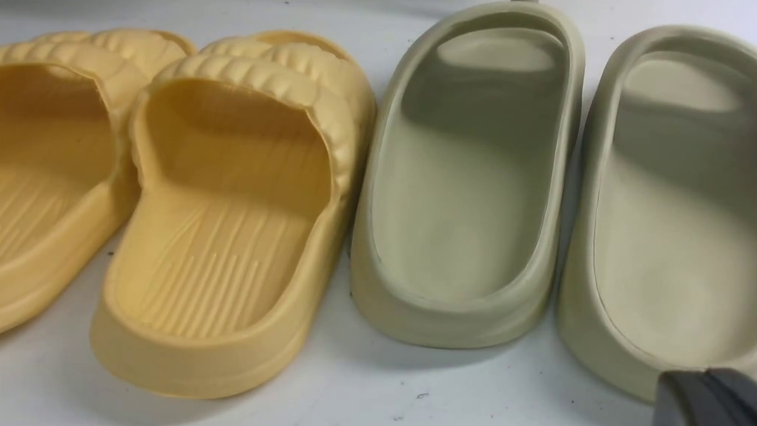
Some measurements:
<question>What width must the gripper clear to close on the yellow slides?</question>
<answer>9.3 cm</answer>
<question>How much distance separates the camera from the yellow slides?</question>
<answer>30.3 cm</answer>
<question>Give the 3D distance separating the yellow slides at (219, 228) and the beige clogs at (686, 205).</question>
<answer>21.0 cm</answer>
